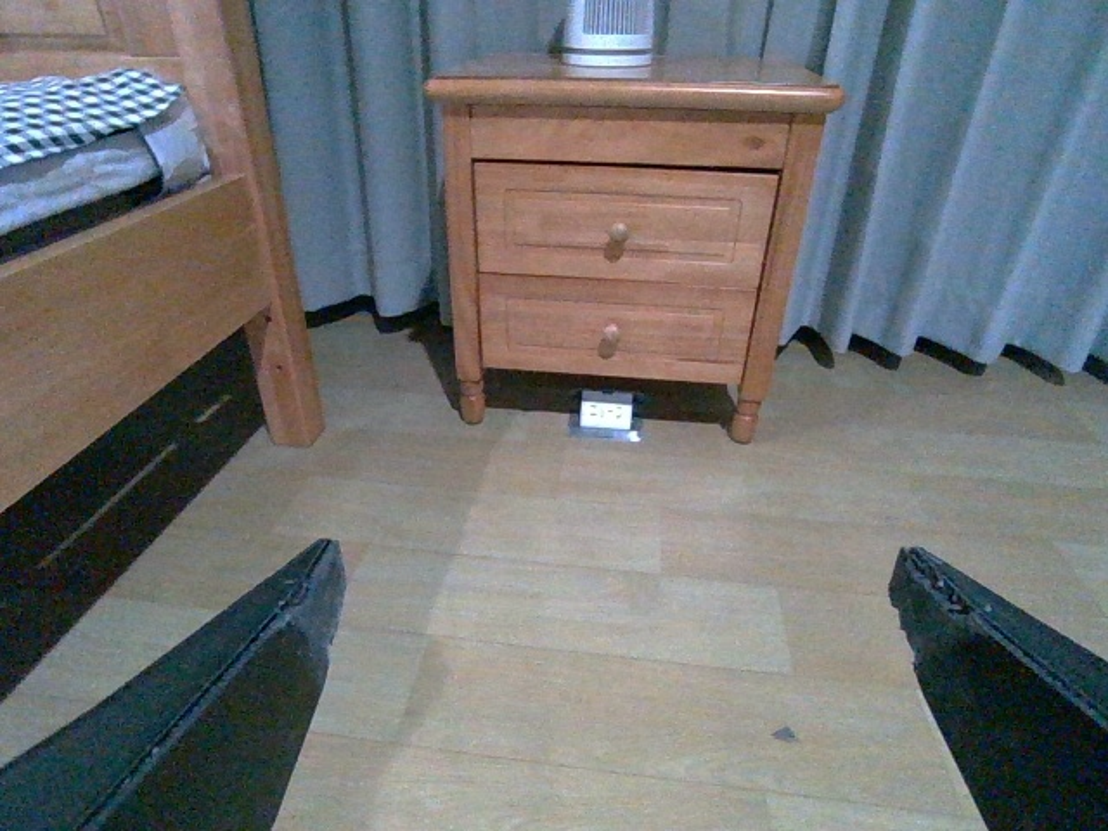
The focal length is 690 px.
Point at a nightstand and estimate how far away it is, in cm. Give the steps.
Position in the image: (629, 203)
Opposite edges: (449, 230), (794, 254)
Size in pixels = √((794 - 449)² + (254 - 230)²) = 346 px
Real size ≈ 43.7 cm
Depth = focal length × real size / size in pixels = 690 × 43.7 / 346 = 87.1 cm
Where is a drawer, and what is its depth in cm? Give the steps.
Position in the image: (566, 220)
Opposite edges: (476, 216), (768, 231)
Size in pixels = √((768 - 476)² + (231 - 216)²) = 292 px
Real size ≈ 36.8 cm
Depth = focal length × real size / size in pixels = 690 × 36.8 / 292 = 87.0 cm
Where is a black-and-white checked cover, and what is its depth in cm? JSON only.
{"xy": [47, 113], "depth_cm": 62.3}
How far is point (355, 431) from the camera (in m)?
1.09
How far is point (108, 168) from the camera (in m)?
0.64
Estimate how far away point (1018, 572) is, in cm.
82.1
